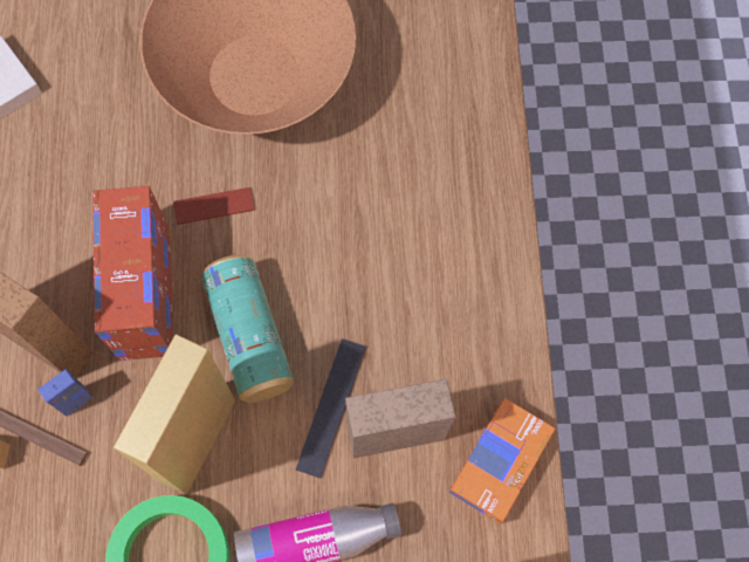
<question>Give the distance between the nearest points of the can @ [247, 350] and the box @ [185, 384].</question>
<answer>5 mm.</answer>
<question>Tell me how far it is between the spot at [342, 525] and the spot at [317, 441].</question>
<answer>94 mm.</answer>
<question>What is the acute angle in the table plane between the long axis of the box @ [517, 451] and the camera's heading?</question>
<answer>28 deg.</answer>
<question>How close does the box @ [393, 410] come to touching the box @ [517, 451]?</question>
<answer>28 mm.</answer>
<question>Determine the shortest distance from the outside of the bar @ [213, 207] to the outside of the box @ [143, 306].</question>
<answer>8 mm.</answer>
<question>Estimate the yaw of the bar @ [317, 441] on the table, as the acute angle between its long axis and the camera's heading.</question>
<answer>15 deg.</answer>
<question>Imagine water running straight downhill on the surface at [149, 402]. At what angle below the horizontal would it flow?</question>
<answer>0 deg.</answer>
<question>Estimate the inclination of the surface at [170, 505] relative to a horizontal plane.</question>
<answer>0 deg.</answer>
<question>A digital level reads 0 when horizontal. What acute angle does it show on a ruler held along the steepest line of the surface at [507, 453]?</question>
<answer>0 deg.</answer>
